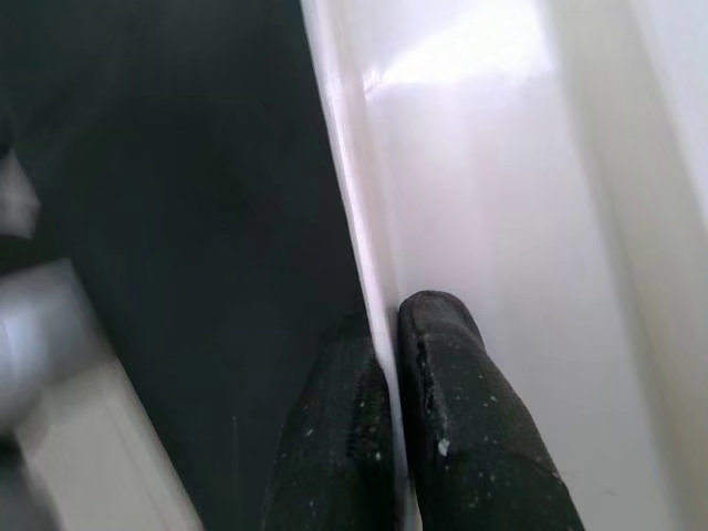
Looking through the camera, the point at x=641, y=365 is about 11.0 centimetres away.
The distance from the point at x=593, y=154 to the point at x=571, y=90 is 1.9 centimetres.
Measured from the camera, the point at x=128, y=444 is 19.3 centimetres away.
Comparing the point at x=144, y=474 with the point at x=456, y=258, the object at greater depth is the point at x=144, y=474.
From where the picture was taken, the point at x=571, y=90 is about 12.0 centimetres away.
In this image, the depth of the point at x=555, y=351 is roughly 11.4 centimetres.
